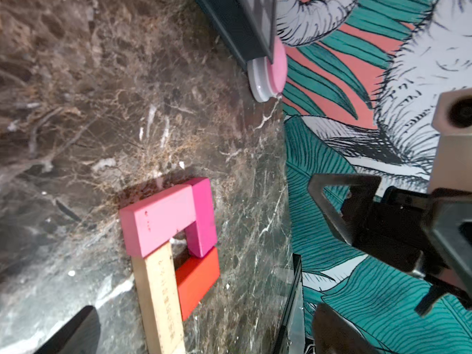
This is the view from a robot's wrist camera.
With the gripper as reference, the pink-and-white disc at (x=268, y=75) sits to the right.
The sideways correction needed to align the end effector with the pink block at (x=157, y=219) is 3.0 centimetres left.
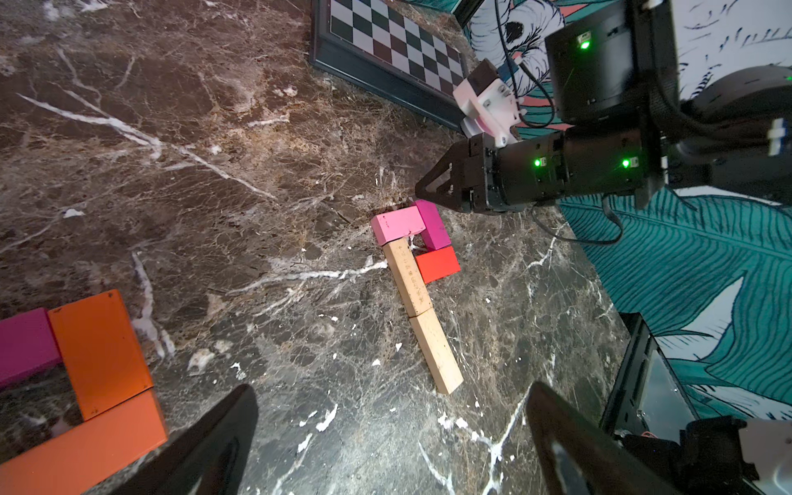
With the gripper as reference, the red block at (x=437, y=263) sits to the right.
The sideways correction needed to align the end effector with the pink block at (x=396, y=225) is 0.8 centimetres right.
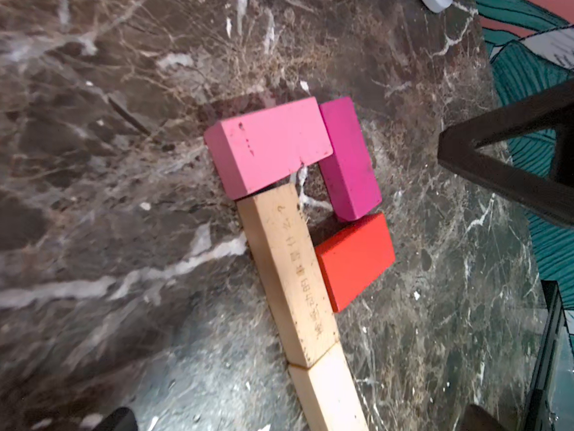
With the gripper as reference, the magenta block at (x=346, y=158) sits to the right.
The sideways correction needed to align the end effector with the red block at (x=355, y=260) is 3.2 centimetres right.
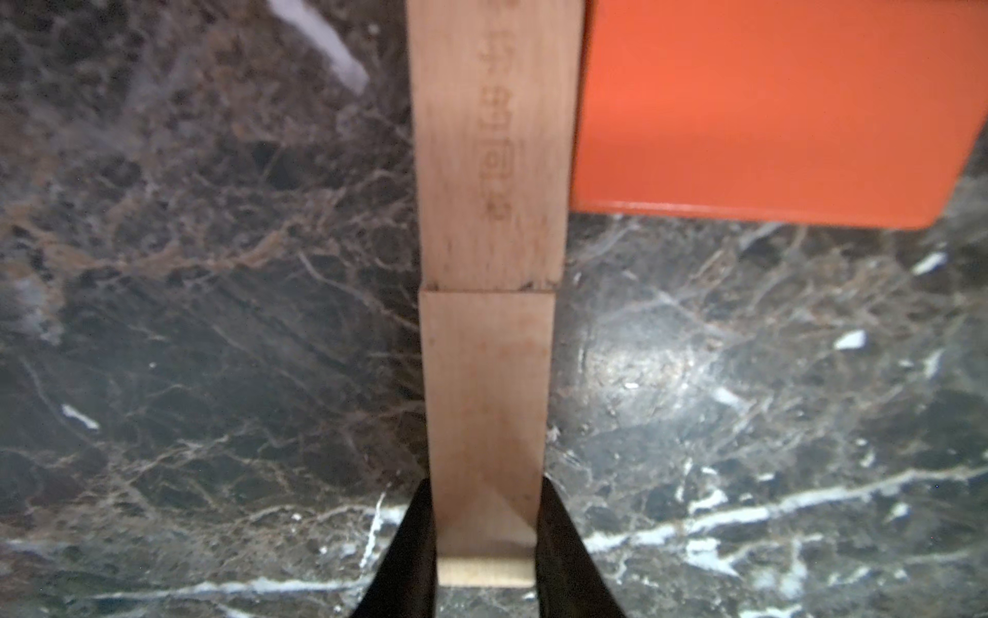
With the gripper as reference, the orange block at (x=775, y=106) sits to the right.
